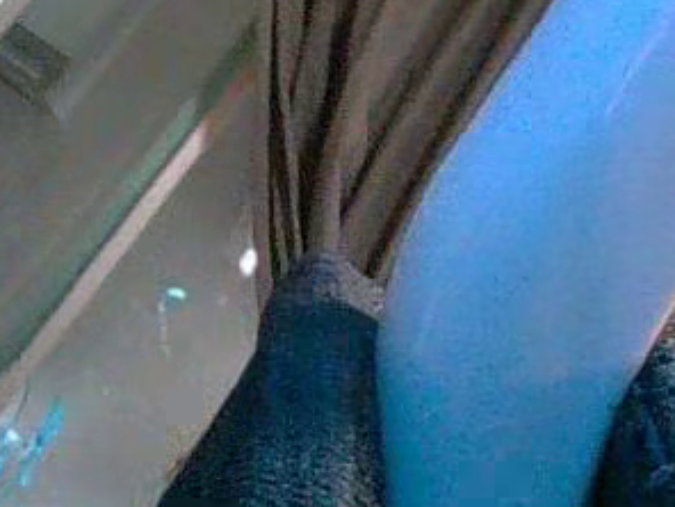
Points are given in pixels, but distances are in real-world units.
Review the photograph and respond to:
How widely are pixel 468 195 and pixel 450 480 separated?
0.87 inches

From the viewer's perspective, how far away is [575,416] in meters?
0.072

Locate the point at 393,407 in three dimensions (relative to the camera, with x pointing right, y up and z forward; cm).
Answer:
(0.4, -1.2, 7.0)

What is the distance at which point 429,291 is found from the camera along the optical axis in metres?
0.071

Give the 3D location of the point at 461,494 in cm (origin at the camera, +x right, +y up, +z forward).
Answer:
(1.0, -1.9, 7.2)

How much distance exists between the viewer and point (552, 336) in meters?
0.069

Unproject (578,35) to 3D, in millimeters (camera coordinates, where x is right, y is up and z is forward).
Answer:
(18, 16, 68)

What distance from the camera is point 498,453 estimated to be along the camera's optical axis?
0.072m

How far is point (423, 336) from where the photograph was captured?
70 millimetres

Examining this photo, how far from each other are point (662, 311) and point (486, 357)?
1.5cm

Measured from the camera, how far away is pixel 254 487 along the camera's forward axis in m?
0.061

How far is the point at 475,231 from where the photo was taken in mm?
69

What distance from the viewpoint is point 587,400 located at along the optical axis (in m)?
0.071

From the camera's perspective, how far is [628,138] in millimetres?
65

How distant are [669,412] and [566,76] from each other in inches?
0.99
